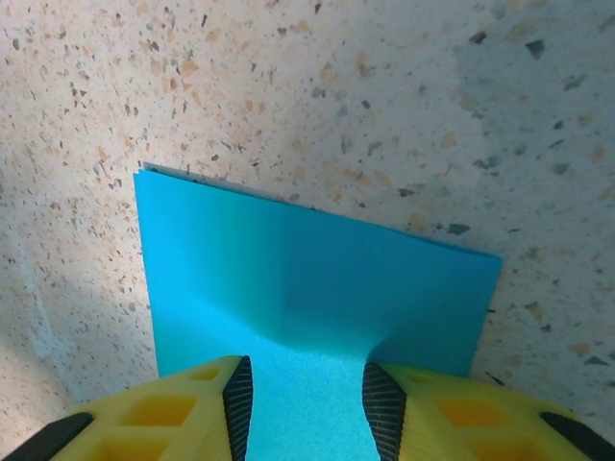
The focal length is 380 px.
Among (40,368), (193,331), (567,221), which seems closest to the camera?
(567,221)

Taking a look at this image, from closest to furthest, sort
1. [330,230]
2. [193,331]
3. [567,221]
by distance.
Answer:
[567,221]
[330,230]
[193,331]

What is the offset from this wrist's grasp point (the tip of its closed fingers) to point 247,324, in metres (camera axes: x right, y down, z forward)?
(-0.019, -0.010, 0.012)

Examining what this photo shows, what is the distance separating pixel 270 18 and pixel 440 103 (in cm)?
3.8

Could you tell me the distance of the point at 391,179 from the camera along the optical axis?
7.3cm

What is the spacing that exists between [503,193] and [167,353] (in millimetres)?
116

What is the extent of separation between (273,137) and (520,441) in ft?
0.233

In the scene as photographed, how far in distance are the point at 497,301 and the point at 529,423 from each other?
0.069 feet

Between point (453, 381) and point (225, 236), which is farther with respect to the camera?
point (225, 236)

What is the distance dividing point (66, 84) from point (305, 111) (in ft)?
0.261

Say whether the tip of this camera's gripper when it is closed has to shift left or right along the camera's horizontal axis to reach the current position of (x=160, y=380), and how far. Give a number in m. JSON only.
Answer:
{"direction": "left", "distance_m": 0.031}

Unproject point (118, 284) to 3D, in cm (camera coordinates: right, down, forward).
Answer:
(-6.6, 1.8, 13.0)

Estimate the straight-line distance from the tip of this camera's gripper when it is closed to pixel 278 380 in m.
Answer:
0.018

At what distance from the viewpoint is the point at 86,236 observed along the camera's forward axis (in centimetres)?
13.0

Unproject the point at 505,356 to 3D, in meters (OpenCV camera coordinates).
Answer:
(0.039, 0.024, 0.074)

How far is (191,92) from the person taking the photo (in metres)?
0.089

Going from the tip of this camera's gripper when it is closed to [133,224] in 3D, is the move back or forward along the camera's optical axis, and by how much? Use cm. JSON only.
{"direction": "forward", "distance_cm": 2.2}

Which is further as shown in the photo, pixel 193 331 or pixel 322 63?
pixel 193 331

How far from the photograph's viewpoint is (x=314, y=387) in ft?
0.330

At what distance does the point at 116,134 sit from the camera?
106 millimetres

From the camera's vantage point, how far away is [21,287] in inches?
6.64

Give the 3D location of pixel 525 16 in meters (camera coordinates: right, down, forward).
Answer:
(0.032, -0.033, 0.056)

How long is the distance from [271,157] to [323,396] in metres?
0.064

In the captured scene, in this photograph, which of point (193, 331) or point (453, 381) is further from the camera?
point (193, 331)

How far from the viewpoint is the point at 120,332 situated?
14.0 cm

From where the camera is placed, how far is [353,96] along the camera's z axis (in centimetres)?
7.1

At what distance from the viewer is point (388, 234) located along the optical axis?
0.252ft
